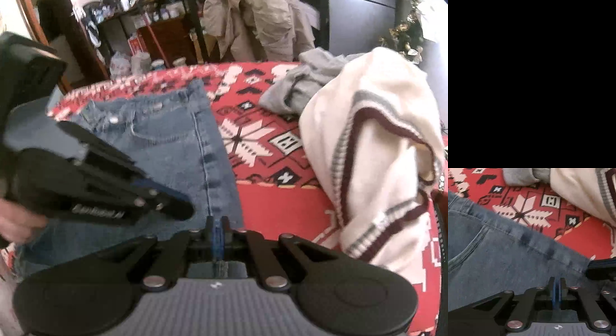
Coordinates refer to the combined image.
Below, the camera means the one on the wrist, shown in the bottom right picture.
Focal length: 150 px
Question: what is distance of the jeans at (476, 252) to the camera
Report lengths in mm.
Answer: 173 millimetres

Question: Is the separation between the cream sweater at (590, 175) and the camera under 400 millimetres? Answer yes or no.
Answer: Yes

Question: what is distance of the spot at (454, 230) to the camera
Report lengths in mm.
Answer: 182 millimetres

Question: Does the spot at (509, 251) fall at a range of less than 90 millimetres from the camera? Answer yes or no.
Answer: No

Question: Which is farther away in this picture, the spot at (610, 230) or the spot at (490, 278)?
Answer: The spot at (610, 230)

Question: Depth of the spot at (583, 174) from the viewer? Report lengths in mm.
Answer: 207 millimetres

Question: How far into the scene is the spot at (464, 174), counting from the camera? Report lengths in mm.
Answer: 262 millimetres

